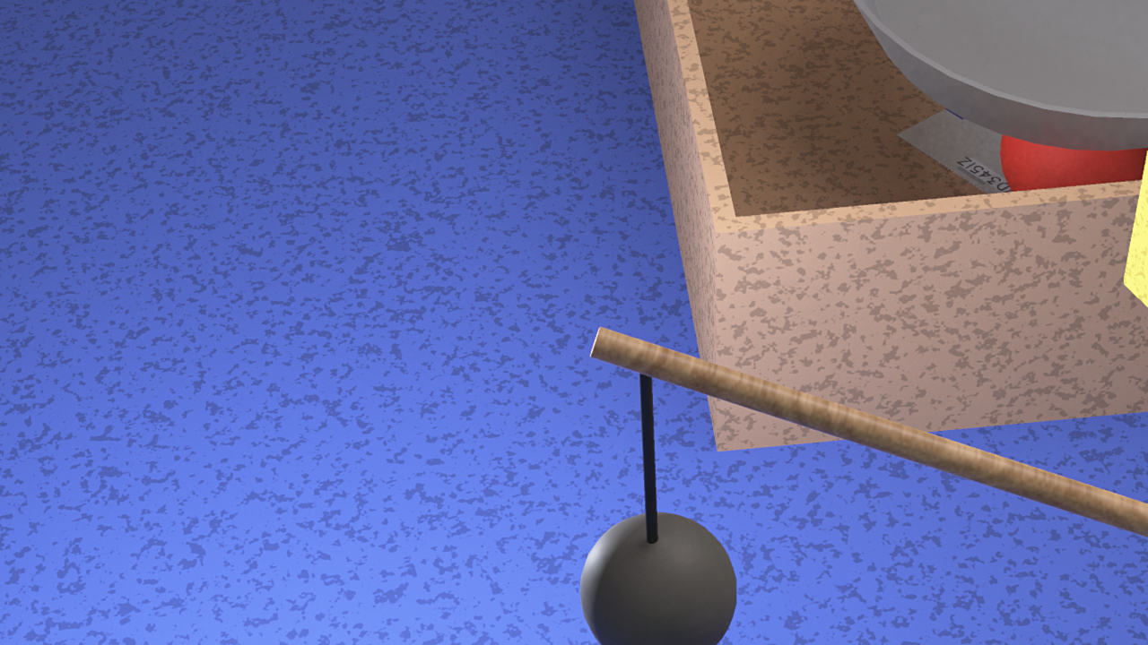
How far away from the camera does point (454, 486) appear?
78.8cm

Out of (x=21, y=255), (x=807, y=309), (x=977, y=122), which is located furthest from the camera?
(x=21, y=255)

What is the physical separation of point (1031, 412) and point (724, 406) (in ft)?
0.43

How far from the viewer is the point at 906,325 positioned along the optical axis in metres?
0.75

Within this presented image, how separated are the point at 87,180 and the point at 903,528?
0.46 meters

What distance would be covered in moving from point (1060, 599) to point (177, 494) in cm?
36.5

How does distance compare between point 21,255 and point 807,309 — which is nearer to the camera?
point 807,309

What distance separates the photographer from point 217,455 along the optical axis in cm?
81.0

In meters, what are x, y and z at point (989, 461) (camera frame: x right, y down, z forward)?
(0.066, 0.022, 0.297)

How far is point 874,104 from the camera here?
38.14 inches

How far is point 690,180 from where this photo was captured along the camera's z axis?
2.646 ft

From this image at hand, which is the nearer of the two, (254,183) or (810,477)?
(810,477)

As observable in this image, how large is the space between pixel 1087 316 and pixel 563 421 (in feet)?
0.73

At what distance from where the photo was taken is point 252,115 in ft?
3.27

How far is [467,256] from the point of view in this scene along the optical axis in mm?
900

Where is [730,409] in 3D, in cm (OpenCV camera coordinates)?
(6.5, 3.6, 77.9)

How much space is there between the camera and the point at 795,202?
2.992 ft

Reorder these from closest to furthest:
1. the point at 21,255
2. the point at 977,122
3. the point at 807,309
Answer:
the point at 807,309, the point at 977,122, the point at 21,255

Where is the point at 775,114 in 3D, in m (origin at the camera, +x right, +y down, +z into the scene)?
(0.104, -0.108, 0.967)

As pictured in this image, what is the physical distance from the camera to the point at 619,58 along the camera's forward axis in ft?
3.34

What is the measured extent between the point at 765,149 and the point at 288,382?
0.897 ft

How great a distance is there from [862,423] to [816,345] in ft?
1.52

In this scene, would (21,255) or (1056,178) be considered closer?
(1056,178)
